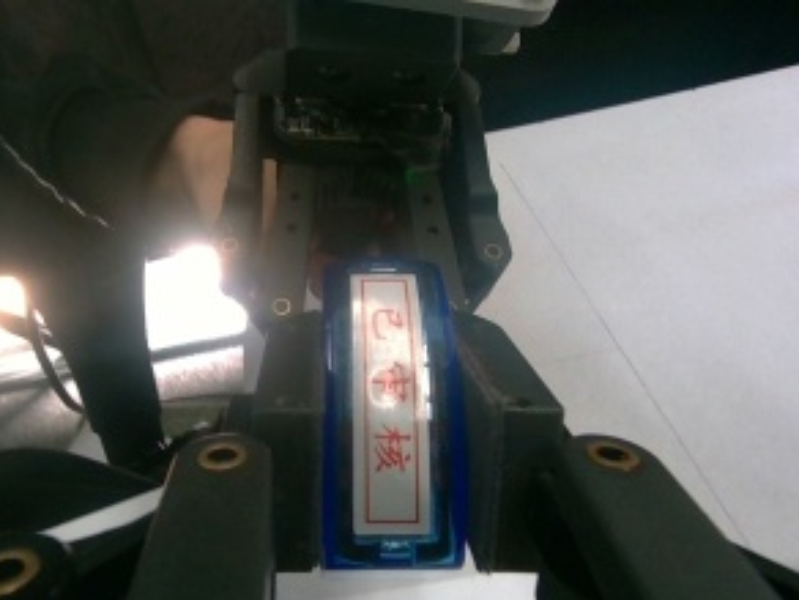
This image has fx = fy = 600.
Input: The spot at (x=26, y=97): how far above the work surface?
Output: Around 15.1 centimetres.
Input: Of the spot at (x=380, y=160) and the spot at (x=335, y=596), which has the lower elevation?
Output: The spot at (x=335, y=596).
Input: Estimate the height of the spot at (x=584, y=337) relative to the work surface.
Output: Around 0.0 centimetres.
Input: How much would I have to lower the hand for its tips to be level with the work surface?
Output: Around 16.1 centimetres.
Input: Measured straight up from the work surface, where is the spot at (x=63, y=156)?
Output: Around 12.8 centimetres.
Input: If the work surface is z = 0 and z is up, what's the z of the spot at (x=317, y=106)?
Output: Around 17.3 centimetres.
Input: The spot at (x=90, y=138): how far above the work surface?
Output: Around 13.5 centimetres.
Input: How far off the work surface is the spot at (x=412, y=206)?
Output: Around 15.2 centimetres.
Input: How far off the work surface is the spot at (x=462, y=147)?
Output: Around 15.8 centimetres.
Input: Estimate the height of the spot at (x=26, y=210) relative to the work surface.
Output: Around 10.0 centimetres.
